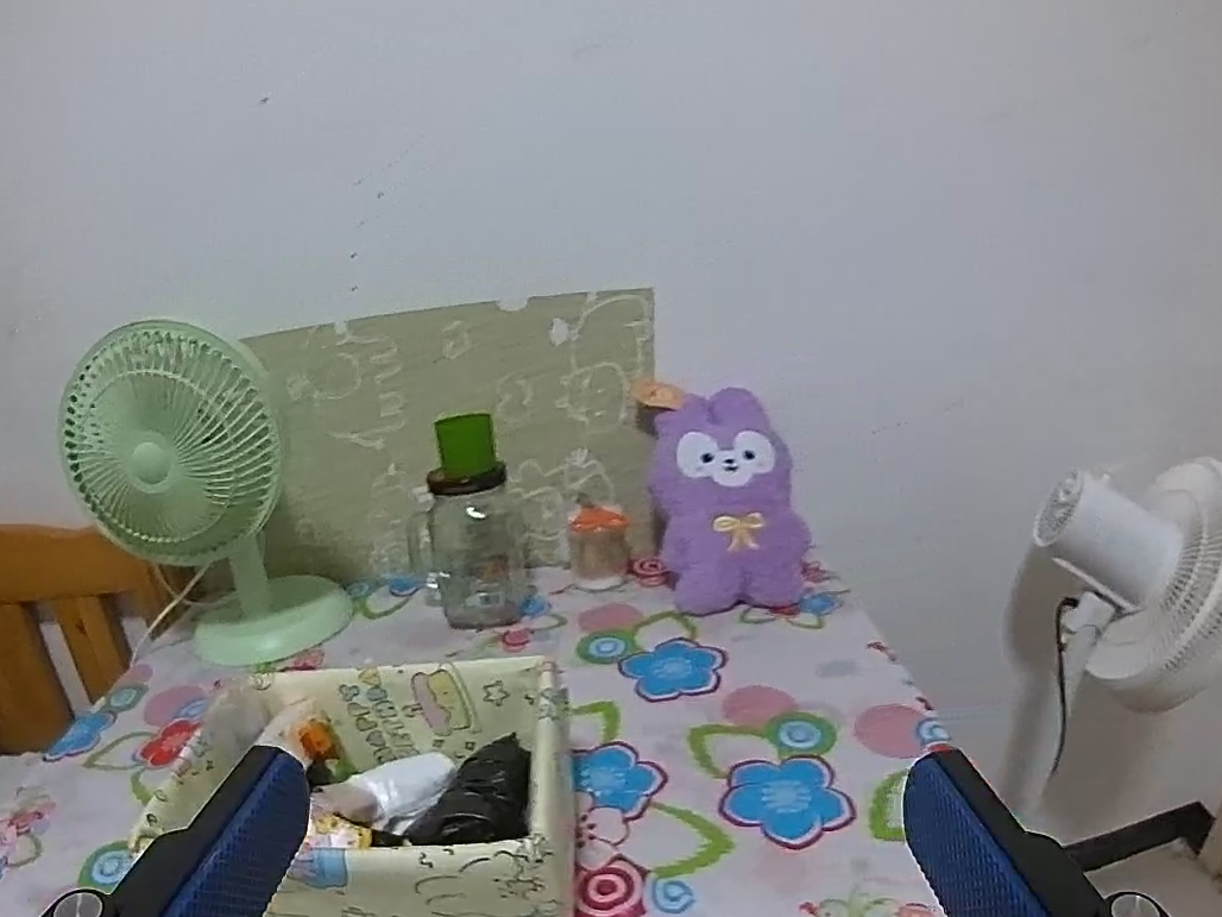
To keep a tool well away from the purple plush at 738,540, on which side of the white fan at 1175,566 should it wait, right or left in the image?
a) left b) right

b)

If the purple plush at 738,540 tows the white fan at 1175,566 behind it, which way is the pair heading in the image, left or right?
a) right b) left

b)

